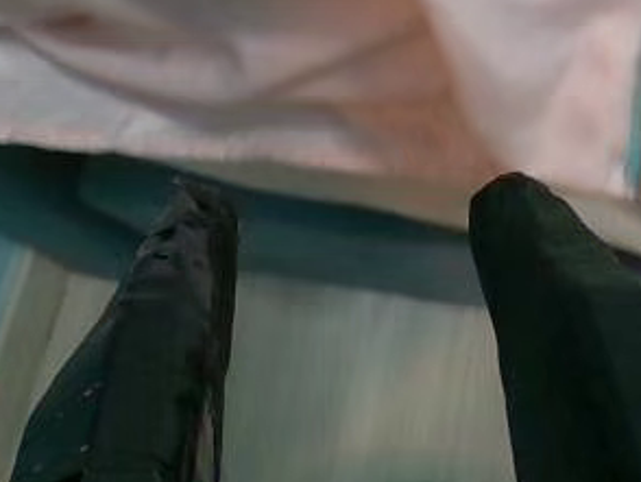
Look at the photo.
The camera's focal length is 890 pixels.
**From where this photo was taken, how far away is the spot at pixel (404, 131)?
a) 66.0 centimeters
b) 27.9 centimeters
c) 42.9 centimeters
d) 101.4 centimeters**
b

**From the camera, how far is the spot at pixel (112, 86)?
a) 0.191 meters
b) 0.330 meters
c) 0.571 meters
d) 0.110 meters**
b

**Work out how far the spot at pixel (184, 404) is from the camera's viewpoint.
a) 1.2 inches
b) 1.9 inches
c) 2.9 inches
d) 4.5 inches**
c

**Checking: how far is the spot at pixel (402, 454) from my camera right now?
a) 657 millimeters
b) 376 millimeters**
a

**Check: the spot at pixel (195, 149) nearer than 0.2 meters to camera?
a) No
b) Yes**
a

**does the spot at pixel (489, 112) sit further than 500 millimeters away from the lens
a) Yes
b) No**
b

